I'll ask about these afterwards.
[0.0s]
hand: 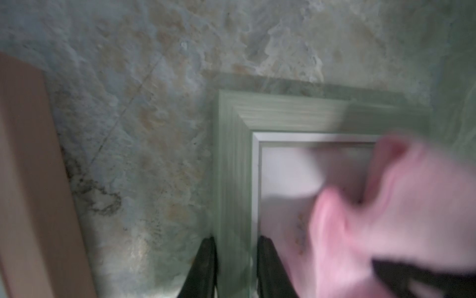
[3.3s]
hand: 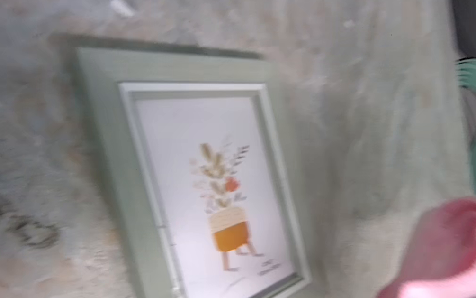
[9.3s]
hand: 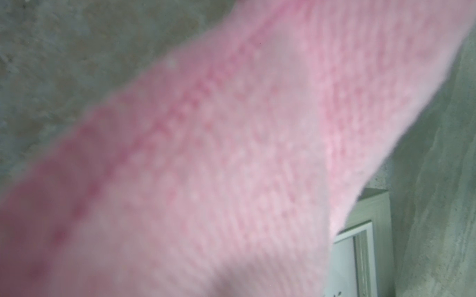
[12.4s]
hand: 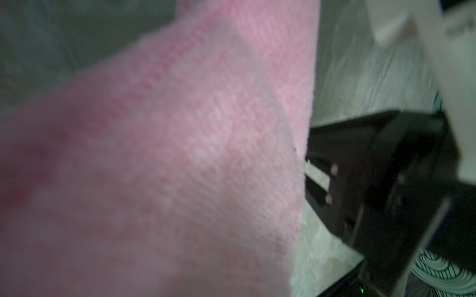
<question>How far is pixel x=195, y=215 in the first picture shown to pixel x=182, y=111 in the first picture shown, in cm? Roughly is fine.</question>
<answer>5 cm</answer>
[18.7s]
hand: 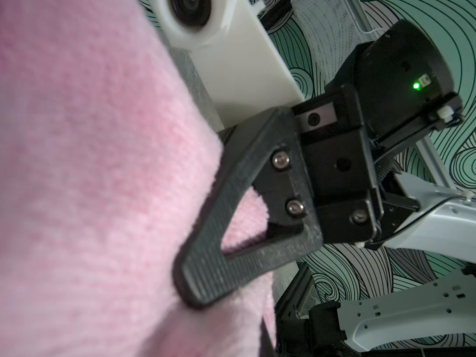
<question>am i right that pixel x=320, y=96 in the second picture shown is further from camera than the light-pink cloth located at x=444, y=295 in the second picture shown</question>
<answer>yes</answer>
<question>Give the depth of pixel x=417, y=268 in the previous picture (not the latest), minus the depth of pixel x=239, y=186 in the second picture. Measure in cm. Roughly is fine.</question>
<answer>20 cm</answer>
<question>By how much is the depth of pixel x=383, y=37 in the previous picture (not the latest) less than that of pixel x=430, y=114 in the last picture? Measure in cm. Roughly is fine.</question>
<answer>8 cm</answer>
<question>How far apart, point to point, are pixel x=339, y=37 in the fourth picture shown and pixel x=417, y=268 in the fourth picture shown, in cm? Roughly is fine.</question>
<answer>63 cm</answer>
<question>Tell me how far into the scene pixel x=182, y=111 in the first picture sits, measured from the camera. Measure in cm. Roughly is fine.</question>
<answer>9 cm</answer>
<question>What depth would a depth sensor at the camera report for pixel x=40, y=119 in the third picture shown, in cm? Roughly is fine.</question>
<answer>9 cm</answer>
